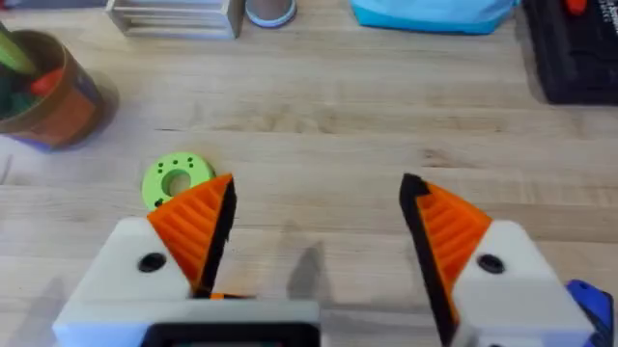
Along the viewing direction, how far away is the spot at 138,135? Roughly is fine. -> approx. 20 inches
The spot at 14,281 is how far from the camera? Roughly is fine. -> approx. 17 inches
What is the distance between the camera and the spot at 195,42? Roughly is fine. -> approx. 22 inches
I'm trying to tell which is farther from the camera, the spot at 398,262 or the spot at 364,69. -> the spot at 364,69
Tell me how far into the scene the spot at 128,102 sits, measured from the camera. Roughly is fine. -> approx. 20 inches
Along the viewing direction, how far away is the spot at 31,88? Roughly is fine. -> approx. 18 inches
